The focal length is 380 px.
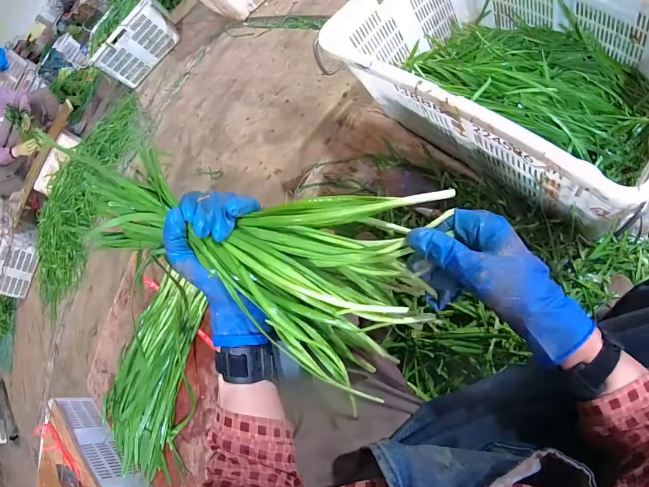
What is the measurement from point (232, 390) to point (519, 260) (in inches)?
10.95

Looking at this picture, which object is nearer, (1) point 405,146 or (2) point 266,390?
(2) point 266,390

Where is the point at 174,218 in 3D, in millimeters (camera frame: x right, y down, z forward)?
(-134, -22, 316)

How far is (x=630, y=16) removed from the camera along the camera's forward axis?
0.454 meters

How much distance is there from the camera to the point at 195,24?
1.668 meters

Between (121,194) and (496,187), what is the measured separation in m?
0.682

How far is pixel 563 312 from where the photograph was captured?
9.29 inches

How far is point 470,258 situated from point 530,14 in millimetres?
817

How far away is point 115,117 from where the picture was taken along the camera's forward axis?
1.661 meters

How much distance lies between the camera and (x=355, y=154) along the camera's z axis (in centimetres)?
96.3

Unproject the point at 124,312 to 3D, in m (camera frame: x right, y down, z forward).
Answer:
(-0.427, 0.141, 0.708)

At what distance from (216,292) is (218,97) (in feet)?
3.931

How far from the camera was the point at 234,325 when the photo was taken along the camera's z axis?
33.7 cm

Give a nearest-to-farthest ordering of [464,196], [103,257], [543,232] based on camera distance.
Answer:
[543,232], [464,196], [103,257]

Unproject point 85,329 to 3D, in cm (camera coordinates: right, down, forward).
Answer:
(-108.0, 37.0, 141.1)

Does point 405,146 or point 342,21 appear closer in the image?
point 342,21

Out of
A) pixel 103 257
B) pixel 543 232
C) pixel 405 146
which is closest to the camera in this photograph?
pixel 543 232

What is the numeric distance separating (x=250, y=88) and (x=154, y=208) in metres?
1.046

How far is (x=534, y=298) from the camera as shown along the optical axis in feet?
0.779

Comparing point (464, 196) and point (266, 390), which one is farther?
point (464, 196)

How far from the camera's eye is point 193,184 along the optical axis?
1210 mm

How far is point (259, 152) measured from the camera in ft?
3.721

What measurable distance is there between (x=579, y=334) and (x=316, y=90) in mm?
1066
